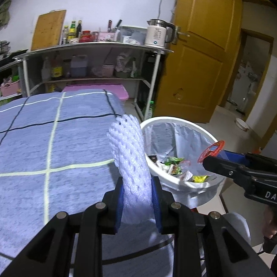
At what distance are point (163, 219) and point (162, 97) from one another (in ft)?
4.023

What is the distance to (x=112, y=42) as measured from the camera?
68.0 cm

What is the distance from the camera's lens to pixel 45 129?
25.7 cm

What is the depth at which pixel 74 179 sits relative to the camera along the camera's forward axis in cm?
18.2

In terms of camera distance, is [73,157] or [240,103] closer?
[73,157]

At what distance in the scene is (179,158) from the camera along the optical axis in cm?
41.8

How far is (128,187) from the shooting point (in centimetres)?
9.5

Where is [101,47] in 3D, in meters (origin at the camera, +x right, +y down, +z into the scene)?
(-0.350, -0.889, 1.010)

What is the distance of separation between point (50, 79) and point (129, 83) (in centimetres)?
82.5

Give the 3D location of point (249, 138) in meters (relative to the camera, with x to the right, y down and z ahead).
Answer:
(1.815, -0.041, 1.588)

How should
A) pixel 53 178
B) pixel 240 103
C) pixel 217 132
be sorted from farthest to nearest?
pixel 240 103 → pixel 217 132 → pixel 53 178

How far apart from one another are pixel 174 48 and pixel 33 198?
1233 mm

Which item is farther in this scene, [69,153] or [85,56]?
[85,56]

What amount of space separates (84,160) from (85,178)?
1.49 inches

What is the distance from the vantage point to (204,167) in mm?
140

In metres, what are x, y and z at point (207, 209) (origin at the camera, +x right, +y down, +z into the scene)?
(0.444, 0.446, 0.669)

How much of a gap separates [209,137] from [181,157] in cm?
11.7

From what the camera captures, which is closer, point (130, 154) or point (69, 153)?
point (130, 154)

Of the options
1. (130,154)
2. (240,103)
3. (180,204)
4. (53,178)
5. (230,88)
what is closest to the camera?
(180,204)

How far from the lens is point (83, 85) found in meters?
1.055

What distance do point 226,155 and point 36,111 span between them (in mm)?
475

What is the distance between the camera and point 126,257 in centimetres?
10.7

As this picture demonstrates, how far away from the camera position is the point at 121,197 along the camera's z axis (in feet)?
0.289
